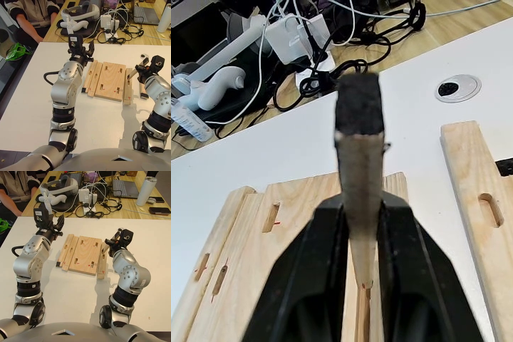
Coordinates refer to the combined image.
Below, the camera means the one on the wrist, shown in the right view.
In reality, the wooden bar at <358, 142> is 1.3 cm wide.
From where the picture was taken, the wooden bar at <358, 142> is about 5.4 cm away.
